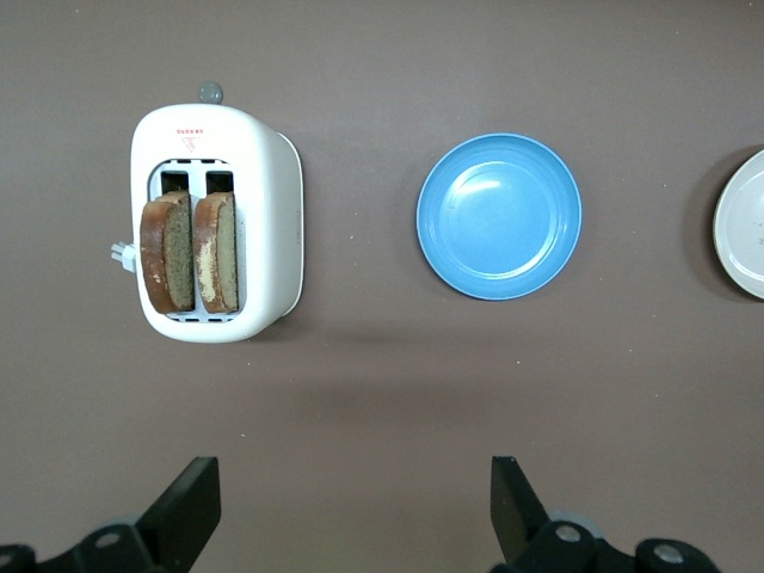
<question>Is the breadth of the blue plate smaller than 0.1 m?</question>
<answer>Nope</answer>
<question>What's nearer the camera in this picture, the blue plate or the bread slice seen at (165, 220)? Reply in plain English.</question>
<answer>the bread slice</answer>
